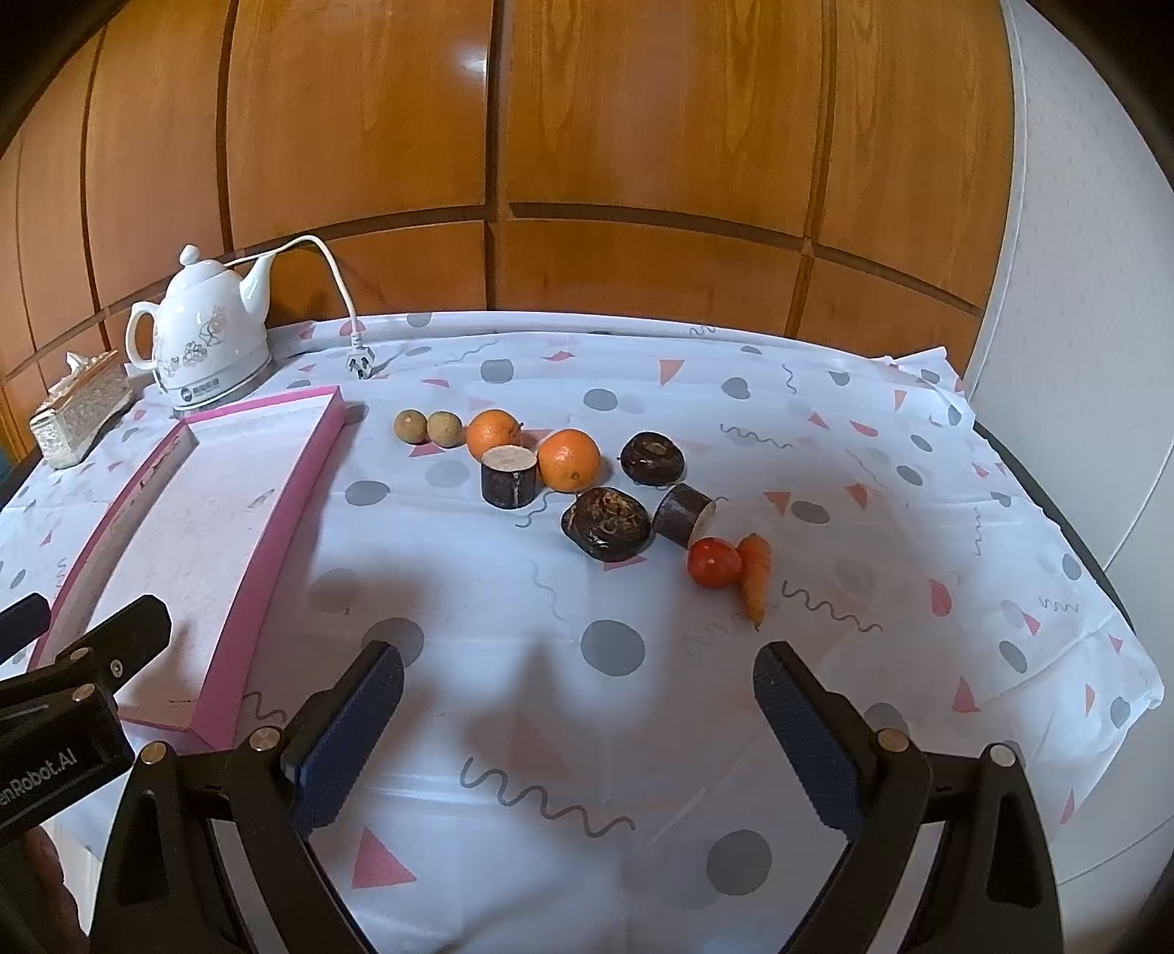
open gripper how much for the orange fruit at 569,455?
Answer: I'd say 1.5 inches.
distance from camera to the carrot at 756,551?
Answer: It's about 9.4 inches away.
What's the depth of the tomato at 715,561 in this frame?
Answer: 9.1 inches, roughly.
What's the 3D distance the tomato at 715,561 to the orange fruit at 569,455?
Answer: They're about 4.3 inches apart.
